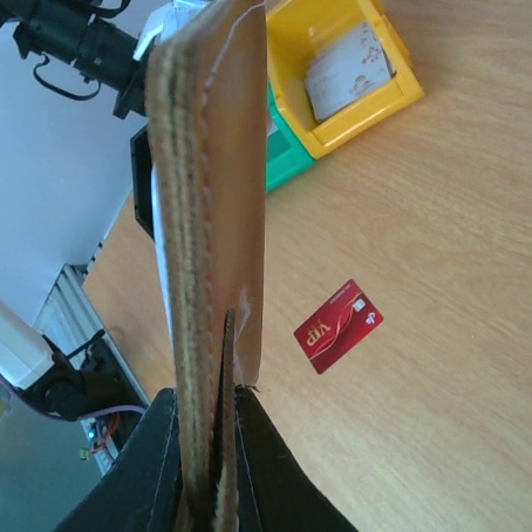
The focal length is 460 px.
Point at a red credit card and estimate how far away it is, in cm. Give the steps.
Location: (338, 325)
Endpoints: (305, 352), (368, 298)
Size in pixels = √((368 − 305)² + (352 − 298)²) = 83 px
Physical size ≈ 8.4 cm
Depth = focal length × physical size / size in pixels = 460 × 8.4 / 83 = 46.6 cm
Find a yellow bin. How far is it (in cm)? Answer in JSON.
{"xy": [346, 16], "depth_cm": 51.4}
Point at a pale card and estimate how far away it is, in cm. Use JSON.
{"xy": [348, 67], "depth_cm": 49.3}
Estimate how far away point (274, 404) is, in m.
0.48
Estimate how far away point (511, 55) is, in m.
0.40
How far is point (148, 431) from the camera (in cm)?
7.1
